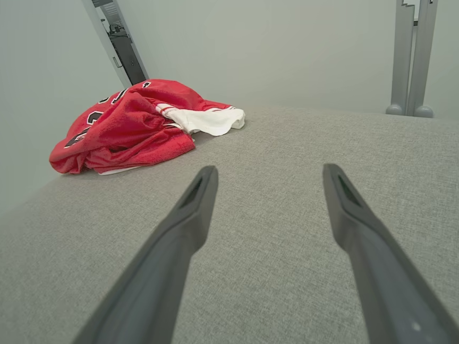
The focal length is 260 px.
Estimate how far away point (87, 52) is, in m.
0.781
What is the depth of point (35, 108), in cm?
70.0
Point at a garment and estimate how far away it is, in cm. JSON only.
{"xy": [133, 126], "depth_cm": 35.7}
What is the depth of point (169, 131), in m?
0.387
